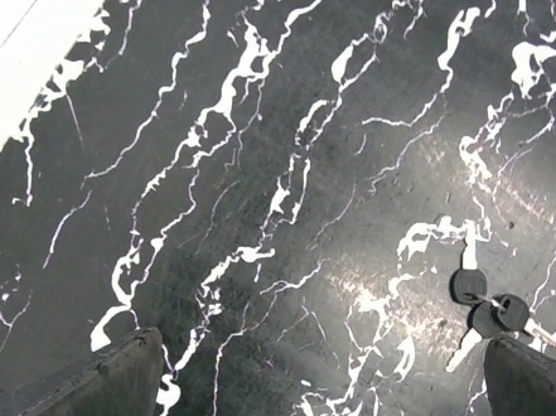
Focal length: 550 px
Operator: Which direction, left or right, aligns the end effector with the key @ (478, 325)?
Robot: right
Operator: What's the approach distance from the fingertips to the key @ (478, 325) (cm)? Just the number.
Robot: 11.9
